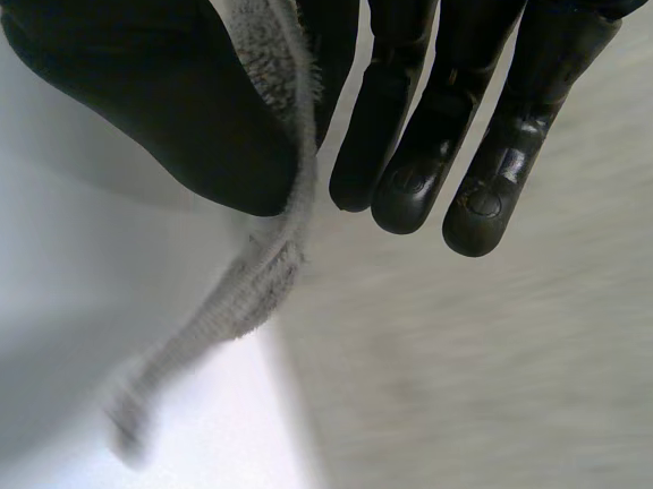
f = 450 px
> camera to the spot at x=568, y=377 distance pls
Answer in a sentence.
The camera is 20.1 inches from the spot at x=568, y=377.
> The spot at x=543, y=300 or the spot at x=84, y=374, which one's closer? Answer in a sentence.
The spot at x=84, y=374 is nearer the lens.
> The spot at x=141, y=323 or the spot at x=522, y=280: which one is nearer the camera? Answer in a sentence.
That's the spot at x=141, y=323.
